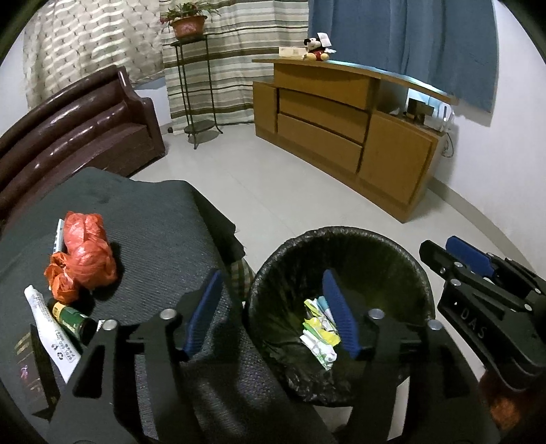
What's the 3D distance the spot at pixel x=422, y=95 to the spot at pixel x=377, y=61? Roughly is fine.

about 37 cm

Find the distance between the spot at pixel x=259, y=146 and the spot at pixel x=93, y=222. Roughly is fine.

about 156 cm

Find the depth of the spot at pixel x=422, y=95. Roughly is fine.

about 92 cm

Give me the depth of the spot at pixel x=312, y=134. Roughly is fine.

about 118 cm

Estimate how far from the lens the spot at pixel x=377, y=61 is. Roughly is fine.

about 97 cm

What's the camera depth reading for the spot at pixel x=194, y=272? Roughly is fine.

about 15 cm

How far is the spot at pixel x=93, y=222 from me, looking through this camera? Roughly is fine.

about 13 cm

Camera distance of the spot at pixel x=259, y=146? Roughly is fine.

about 157 cm

